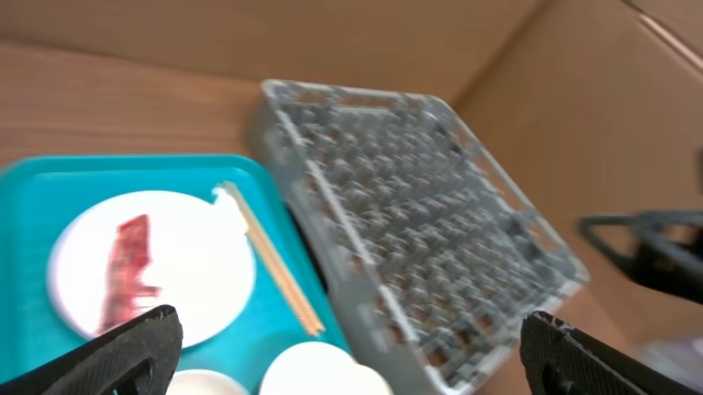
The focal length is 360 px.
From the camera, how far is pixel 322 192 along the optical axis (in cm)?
46.6

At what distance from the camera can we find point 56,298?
0.311 meters

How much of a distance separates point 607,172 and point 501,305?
47.6 centimetres

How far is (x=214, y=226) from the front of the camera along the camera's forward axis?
0.435 meters

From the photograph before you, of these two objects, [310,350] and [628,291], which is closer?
[310,350]

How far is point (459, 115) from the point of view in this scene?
110.4 cm

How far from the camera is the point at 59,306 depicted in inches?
12.85

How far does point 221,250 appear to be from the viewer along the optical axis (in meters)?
0.418

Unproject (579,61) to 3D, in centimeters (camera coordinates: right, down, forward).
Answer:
(55.4, -33.4, 86.2)

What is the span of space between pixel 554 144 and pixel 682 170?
25.9 centimetres

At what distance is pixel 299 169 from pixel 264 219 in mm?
87

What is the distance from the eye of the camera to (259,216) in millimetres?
500

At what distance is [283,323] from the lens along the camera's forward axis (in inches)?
16.76

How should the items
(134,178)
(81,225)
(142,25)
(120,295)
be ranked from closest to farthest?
1. (120,295)
2. (81,225)
3. (134,178)
4. (142,25)

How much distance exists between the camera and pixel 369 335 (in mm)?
426

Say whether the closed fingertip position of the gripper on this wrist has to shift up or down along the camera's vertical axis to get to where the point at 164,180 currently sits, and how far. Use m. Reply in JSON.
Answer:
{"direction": "up", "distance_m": 0.057}

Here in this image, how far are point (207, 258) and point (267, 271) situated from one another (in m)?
0.079

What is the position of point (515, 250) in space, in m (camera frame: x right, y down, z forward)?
(0.335, 0.107, 0.730)

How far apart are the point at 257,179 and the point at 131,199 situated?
0.174 m

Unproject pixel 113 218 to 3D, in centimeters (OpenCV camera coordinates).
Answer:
(-26.0, 2.2, 38.5)

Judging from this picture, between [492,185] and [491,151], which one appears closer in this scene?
[492,185]

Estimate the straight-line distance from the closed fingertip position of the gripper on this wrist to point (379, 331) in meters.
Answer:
0.347

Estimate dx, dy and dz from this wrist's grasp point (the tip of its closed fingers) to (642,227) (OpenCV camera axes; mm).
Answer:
(198, -14, 144)

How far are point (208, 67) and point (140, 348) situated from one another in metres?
0.645

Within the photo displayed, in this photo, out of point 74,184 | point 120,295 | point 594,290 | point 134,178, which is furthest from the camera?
point 594,290

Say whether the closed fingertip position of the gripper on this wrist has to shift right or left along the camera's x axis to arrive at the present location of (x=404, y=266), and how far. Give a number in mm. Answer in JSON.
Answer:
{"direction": "right", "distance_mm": 85}

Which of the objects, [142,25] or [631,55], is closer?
[142,25]
